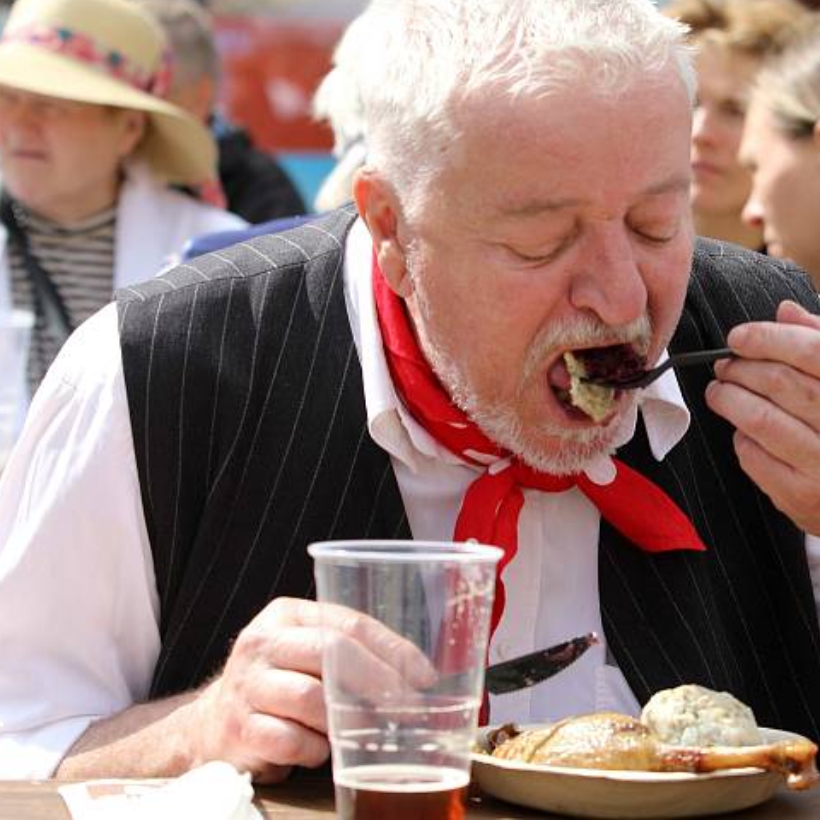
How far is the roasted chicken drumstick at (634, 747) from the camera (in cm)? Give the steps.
Endpoints: (489, 733), (816, 761)
True span ≈ 27.3 cm
Apparent span = √((816 - 489)² + (761 - 733)²) = 328 px
Focal length ≈ 3660 px
Distance from the camera = focal length × true span / apparent span = 3660 × 27.3 / 328 = 304.6 cm
